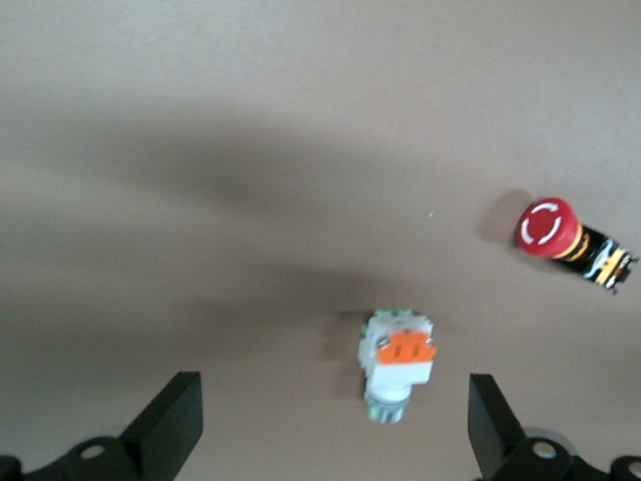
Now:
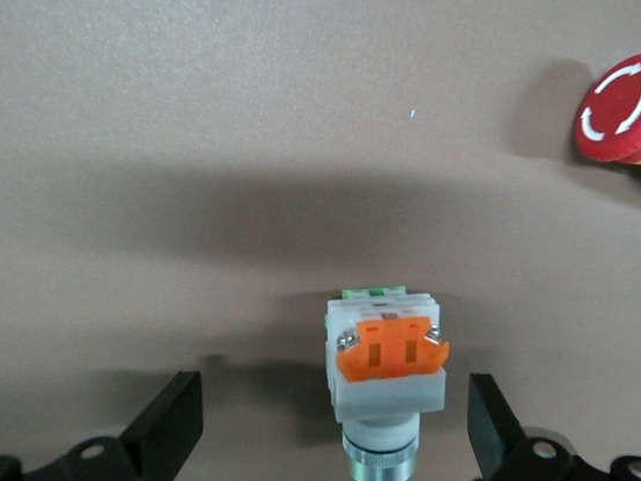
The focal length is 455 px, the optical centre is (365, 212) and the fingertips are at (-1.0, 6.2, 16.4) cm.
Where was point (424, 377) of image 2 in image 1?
[420, 364]
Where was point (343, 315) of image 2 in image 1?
[379, 327]
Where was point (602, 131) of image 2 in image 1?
[532, 237]
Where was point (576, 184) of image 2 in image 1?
[513, 259]
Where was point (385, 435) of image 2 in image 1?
[392, 395]
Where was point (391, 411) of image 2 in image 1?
[399, 381]
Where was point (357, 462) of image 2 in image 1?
[372, 408]
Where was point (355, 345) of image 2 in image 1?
[388, 345]
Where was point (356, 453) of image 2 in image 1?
[373, 403]
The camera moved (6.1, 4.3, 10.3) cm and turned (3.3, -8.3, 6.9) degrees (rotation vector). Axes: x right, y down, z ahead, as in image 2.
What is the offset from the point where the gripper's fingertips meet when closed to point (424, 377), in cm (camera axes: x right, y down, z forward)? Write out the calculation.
In image 1: (420, 364)
Lens distortion: small
Corrected for the turn = (420, 364) rotated by (-3.3, 8.3, -6.9) degrees = (511, 387)
Disparity in x = 511 − 424 = 87 px
Pixels from centre = 511 − 365 = 146 px
Depth = (focal length × move right − pixels from centre × move ahead) ÷ disparity = (455 × 6.1 − 146 × 10.3) ÷ 87 = (2775.5 − 1503.8) ÷ 87 = 1271.7 ÷ 87 = 14.6 cm
Right of the camera = (x − centre x) × depth ÷ focal length = (424 − 365) × 14.6 ÷ 455 = 1.9 cm
Down from the camera = (y − centre y) × depth ÷ focal length = (377 − 212) × 14.6 ÷ 455 = 5.3 cm
Offset = (right, down, depth) − fingertips = (1.9, 5.3, 14.6) − (-1.0, 6.2, 16.4) = (2.9, -0.9, -1.8) cm
If I closed now, would that point be between the fingertips? maybe
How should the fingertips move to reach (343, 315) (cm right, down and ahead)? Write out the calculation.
In image 1: (379, 327)
Lens distortion: small
Corrected for the turn = (379, 327) rotated by (-3.3, 8.3, -6.9) degrees = (462, 351)
Disparity in x = 462 − 343 = 119 px
Pixels from centre = 462 − 365 = 97 px
Depth = (focal length × move right − pixels from centre × move ahead) ÷ disparity = (455 × 6.1 − 97 × 10.3) ÷ 119 = (2775.5 − 999.1) ÷ 119 = 1776.4 ÷ 119 = 14.9 cm
Right of the camera = (x − centre x) × depth ÷ focal length = (343 − 365) × 14.9 ÷ 455 = -0.7 cm
Down from the camera = (y − centre y) × depth ÷ focal length = (315 − 212) × 14.9 ÷ 455 = 3.4 cm
Offset = (right, down, depth) − fingertips = (-0.7, 3.4, 14.9) − (-1.0, 6.2, 16.4) = (0.3, -2.8, -1.5) cm
If I closed now, would that point be between the fingertips? no
